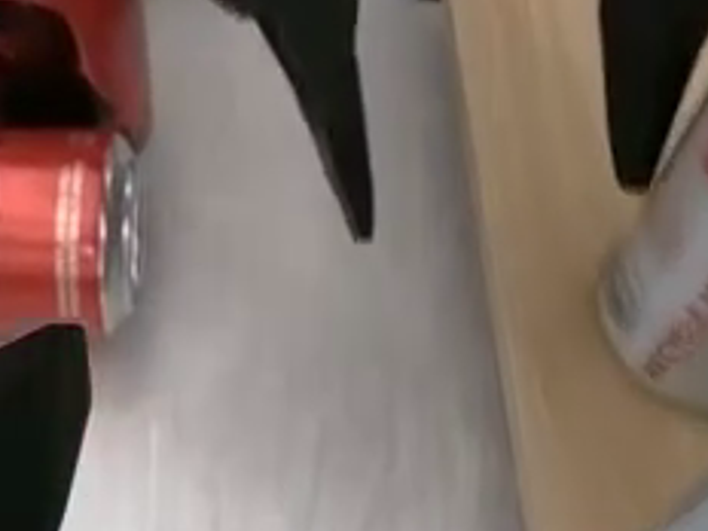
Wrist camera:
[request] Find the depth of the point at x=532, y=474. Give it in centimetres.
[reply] around 29.0 centimetres
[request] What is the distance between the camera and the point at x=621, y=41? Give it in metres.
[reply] around 0.271 metres
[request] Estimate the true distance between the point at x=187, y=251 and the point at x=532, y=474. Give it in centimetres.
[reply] around 14.7 centimetres
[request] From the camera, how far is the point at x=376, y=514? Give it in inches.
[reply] around 12.5 inches
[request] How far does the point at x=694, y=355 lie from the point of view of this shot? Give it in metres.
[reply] around 0.282 metres
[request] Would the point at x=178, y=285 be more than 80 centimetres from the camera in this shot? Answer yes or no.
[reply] no
